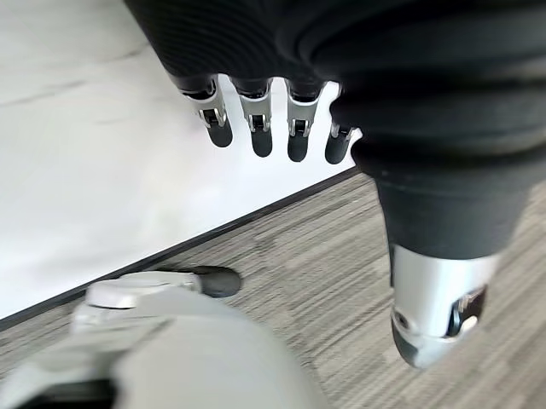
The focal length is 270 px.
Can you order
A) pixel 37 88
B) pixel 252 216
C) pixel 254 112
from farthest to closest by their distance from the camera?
pixel 252 216
pixel 37 88
pixel 254 112

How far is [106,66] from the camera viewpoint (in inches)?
7.67

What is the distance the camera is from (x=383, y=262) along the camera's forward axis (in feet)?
2.281

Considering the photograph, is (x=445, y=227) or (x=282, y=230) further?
(x=282, y=230)

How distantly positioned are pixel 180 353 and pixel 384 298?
0.639 m

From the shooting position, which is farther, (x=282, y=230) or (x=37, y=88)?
(x=282, y=230)

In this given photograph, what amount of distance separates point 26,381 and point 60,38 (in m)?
0.199

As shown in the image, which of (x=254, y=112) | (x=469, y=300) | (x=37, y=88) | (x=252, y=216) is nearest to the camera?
(x=469, y=300)

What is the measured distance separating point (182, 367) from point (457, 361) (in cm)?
83.1

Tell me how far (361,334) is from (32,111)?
0.684 metres

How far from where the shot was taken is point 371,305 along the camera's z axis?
665 millimetres

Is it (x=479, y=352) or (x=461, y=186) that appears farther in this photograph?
(x=479, y=352)

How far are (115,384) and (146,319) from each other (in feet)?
0.160

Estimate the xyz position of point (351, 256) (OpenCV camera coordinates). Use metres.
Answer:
(0.179, 0.092, 0.673)

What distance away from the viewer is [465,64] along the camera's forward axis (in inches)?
1.70

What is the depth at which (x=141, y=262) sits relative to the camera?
50.8 centimetres

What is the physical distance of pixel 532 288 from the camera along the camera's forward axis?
0.831 metres

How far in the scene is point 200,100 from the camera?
12.3 cm

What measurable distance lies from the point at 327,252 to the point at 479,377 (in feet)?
1.793

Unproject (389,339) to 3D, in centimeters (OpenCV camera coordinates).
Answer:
(26.9, 29.5, 66.1)

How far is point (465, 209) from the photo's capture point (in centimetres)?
5.6

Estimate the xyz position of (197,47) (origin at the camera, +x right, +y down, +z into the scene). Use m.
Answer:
(-0.020, -0.043, 0.067)

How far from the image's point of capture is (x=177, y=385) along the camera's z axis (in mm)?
122
